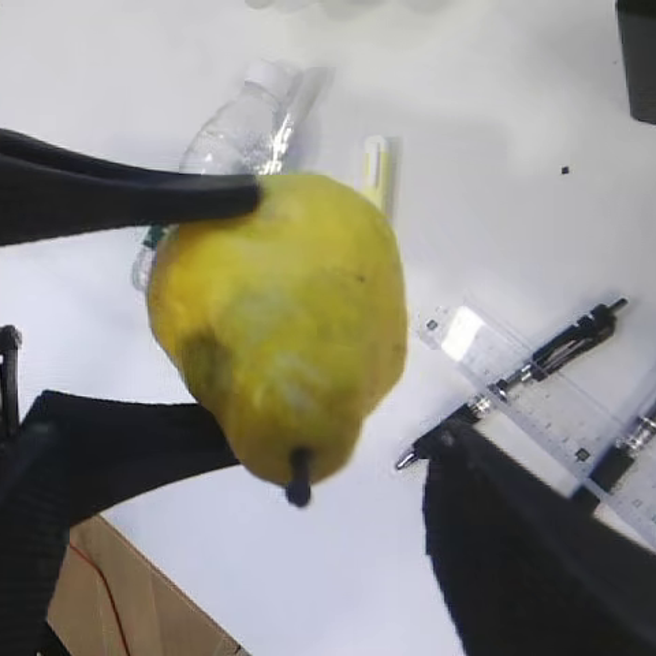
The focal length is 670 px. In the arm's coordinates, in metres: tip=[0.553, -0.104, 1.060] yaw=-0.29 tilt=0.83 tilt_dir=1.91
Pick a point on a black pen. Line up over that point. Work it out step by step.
Black pen: at (592, 328)
Spot straight below the gripper: (287, 442)
Offset right in the image ~ 0.040 m
Offset up in the image ~ 0.056 m
Image right, in the arm's axes = (cos(yaw), sin(yaw)) = (cos(-0.29), sin(-0.29)) = (0.958, -0.286)
Image up, in the arm's axes = (-sin(yaw), cos(yaw)) = (0.286, 0.958)
Move = offset right * image right + offset up * image up = 0.040 * (0.958, -0.286) + 0.056 * (0.286, 0.958) = (0.054, 0.042) m
Target = tip + move = (0.553, -0.104) + (0.054, 0.042) = (0.607, -0.062) m
Distance to move = sqrt(0.054**2 + 0.042**2) = 0.068 m
Already lined up (within 0.02 m)? 0.068 >= 0.02, so no
